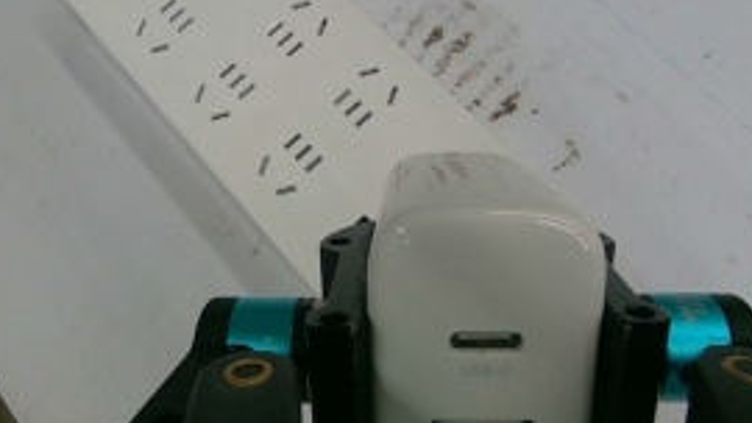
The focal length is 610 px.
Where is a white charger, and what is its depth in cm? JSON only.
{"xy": [483, 377], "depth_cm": 8.0}
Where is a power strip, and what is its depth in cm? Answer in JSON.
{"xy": [268, 84], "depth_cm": 23.7}
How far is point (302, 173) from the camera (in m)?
0.23
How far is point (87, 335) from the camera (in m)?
0.25
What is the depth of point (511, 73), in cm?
25.6
